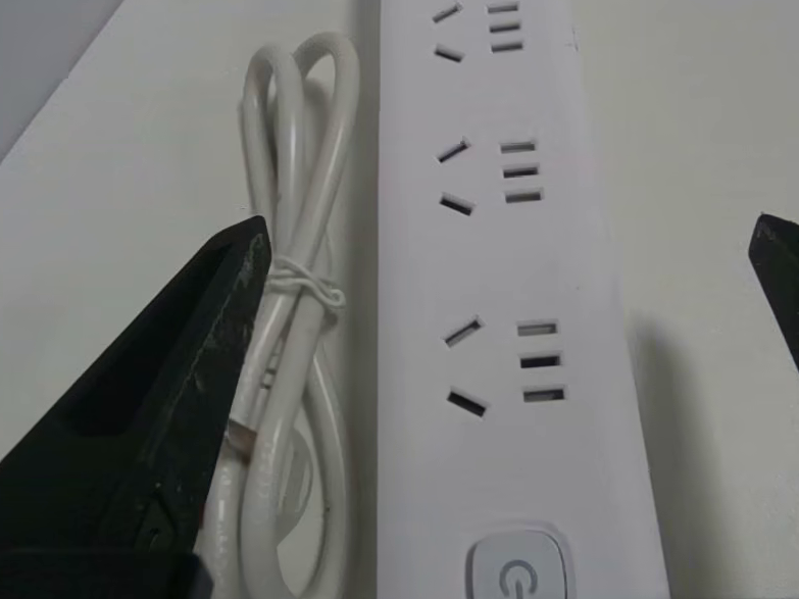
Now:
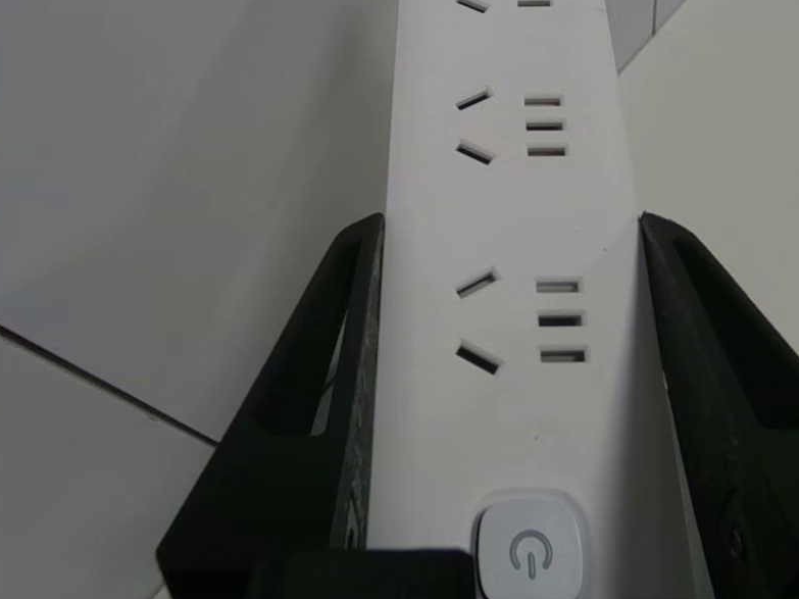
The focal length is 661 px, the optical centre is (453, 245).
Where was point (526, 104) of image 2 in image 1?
moved
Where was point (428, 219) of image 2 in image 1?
moved
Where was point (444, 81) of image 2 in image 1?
moved
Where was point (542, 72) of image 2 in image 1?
moved
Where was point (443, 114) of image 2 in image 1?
moved
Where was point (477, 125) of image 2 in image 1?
moved
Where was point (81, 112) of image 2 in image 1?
out of view
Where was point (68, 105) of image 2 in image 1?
out of view
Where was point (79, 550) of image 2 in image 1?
out of view
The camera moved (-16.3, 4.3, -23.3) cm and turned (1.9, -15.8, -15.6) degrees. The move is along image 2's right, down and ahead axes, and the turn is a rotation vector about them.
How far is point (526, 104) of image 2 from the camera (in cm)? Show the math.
Match in image 1: it moved, so can't triangulate
Depth by eye ≈ 13.1 cm
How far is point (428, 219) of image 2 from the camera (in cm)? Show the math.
Match in image 1: it moved, so can't triangulate
Depth by eye ≈ 11.9 cm
